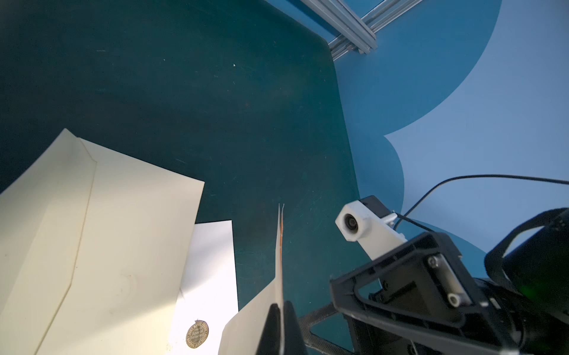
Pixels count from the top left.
Is the cream envelope at (x=92, y=246) nearer to the camera than the spot at pixel (x=425, y=154), or the other way round?

The cream envelope at (x=92, y=246).

Let me know whether the spot at pixel (x=170, y=259) is farther from the camera than 20 inches.

No.

I'm trying to figure out if the spot at pixel (x=486, y=61) or the spot at pixel (x=288, y=263) is closer to the camera. Which?

The spot at pixel (x=288, y=263).

depth from camera for the spot at pixel (x=384, y=226)

7.6 inches.

